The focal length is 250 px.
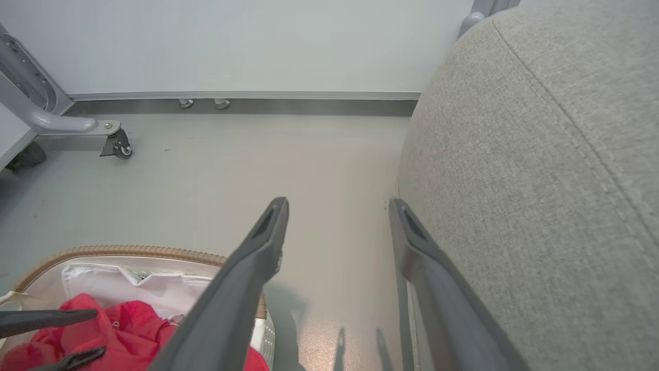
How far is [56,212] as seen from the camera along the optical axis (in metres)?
0.502

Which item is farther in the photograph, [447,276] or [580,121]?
[580,121]

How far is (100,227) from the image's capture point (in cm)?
47.4

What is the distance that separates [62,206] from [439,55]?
831mm

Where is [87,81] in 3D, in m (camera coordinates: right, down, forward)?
(-0.583, -0.250, 0.587)

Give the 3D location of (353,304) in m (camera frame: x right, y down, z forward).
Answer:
(0.038, 0.175, 0.370)

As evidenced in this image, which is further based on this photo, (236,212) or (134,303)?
(236,212)

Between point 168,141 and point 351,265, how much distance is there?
527mm

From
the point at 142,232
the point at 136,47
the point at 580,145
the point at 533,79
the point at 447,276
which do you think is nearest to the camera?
the point at 447,276

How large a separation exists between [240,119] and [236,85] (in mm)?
93

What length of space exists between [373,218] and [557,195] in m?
0.347

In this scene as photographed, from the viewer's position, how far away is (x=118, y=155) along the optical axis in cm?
55.8

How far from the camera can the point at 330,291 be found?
0.383m

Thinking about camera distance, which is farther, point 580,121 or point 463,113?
point 463,113

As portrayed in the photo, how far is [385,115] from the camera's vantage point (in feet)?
2.044

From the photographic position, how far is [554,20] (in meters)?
0.163

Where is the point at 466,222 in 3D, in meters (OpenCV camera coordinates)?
(0.086, 0.024, 0.157)

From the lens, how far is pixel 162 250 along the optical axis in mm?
276

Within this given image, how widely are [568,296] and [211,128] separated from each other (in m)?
0.683

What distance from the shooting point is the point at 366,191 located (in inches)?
19.26

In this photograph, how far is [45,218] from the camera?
0.493 m

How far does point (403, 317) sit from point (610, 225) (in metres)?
0.314

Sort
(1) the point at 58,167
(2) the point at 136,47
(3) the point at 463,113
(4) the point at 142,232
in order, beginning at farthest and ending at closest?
1. (1) the point at 58,167
2. (2) the point at 136,47
3. (4) the point at 142,232
4. (3) the point at 463,113
